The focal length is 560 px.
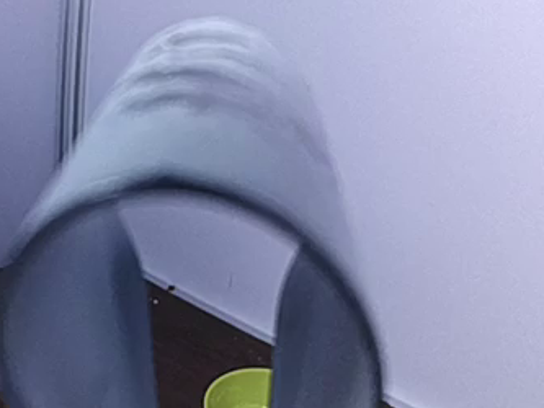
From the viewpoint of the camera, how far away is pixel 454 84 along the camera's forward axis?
20.00 inches

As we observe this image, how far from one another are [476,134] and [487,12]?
11.7cm

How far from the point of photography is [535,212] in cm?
48.7

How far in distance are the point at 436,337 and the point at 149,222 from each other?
0.410 meters

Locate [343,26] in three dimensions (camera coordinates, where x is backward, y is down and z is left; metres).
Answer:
(-0.555, -0.183, -0.077)

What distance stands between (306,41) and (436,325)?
0.329m

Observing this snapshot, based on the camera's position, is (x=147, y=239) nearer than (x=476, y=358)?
No

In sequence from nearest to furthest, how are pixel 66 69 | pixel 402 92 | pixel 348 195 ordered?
pixel 402 92 → pixel 348 195 → pixel 66 69

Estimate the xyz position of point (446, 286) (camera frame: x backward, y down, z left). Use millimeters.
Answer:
(-546, 81, -180)

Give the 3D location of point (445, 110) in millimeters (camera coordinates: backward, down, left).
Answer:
(-517, -92, -168)

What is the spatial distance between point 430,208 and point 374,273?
3.79 inches

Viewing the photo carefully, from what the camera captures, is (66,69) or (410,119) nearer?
(410,119)

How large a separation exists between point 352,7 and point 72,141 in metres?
0.466

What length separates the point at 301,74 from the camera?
590 millimetres

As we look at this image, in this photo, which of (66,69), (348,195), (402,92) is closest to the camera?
(402,92)

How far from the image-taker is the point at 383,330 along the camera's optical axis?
1.948ft

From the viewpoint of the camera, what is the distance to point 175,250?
0.734m

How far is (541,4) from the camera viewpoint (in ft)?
1.468

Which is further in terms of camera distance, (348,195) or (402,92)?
(348,195)

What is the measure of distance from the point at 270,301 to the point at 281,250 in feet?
0.226

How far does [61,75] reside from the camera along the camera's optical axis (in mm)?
755

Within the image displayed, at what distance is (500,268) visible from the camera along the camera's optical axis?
0.513 m

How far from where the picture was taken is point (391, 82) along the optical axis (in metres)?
0.541
